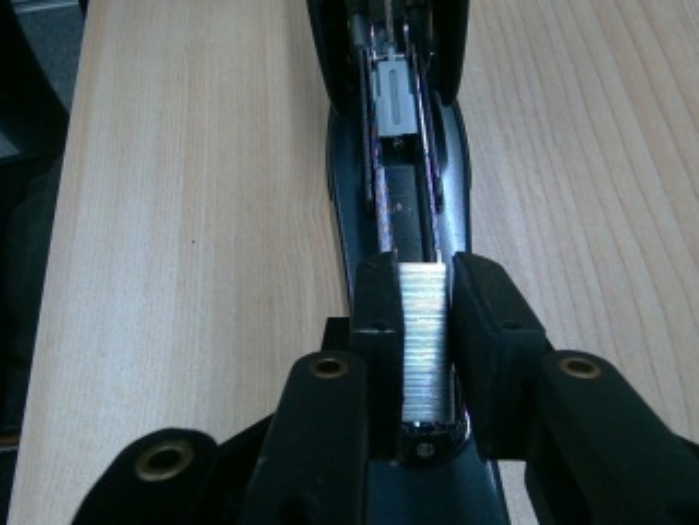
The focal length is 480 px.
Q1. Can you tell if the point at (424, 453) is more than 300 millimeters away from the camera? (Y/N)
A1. N

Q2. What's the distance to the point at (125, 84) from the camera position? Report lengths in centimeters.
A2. Its depth is about 22.0 centimeters.

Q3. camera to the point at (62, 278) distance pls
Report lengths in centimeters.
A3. Roughly 18.7 centimeters from the viewpoint.

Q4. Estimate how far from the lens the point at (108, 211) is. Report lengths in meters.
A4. Roughly 0.196 meters from the viewpoint.

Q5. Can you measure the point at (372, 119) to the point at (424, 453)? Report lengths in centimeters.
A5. Approximately 10.1 centimeters.

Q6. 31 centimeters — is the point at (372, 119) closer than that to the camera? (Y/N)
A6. Y

